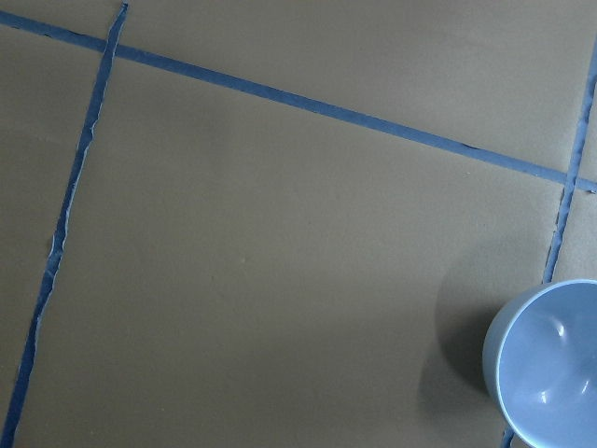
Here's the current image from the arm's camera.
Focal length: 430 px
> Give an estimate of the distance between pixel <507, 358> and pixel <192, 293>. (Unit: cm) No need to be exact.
26
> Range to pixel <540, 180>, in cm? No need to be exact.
38
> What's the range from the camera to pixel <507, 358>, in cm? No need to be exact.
36
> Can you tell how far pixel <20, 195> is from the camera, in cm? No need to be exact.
33
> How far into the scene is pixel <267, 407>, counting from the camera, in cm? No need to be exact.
35
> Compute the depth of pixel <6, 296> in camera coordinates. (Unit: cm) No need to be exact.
33
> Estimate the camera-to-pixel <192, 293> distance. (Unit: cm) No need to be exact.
34
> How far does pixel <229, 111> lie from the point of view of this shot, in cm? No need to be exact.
35
